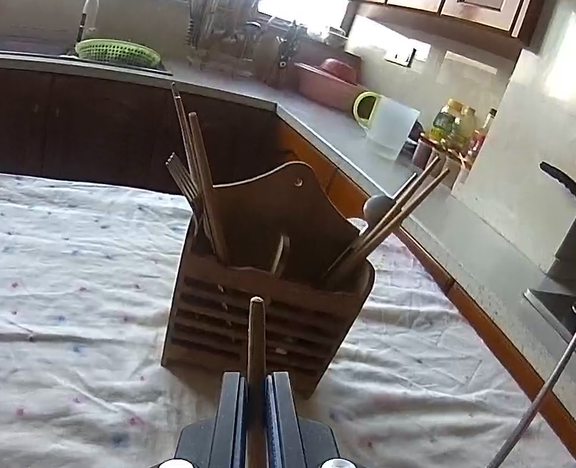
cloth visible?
Yes.
